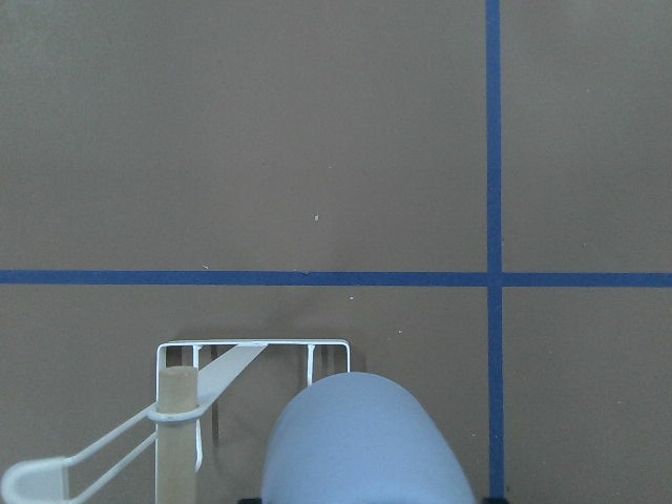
- How far apart are the surface at (125, 62) and the surface at (616, 110) in real space, point to point? Answer in a sentence.
- A string stretched from the surface at (125, 62) to the surface at (616, 110) would measure 35.6 cm.
- How far apart are the surface at (557, 322) and the surface at (290, 211) in real space, point to point? Answer in a sentence.
- A string stretched from the surface at (557, 322) to the surface at (290, 211) would measure 20.3 cm.
- How far apart are the surface at (297, 191) and the surface at (275, 401) in real space, point to point? Answer in a sentence.
- A string stretched from the surface at (297, 191) to the surface at (275, 401) would measure 14.9 cm.
